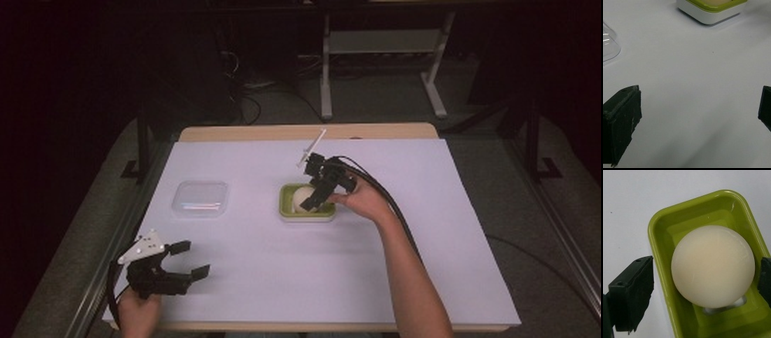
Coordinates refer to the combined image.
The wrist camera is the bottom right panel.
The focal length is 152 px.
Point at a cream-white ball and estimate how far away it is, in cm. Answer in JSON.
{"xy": [713, 265], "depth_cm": 11.6}
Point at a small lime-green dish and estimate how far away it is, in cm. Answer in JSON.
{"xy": [697, 215], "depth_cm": 14.8}
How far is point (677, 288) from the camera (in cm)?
12.6
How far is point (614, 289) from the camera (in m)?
0.063
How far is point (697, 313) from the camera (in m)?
0.142
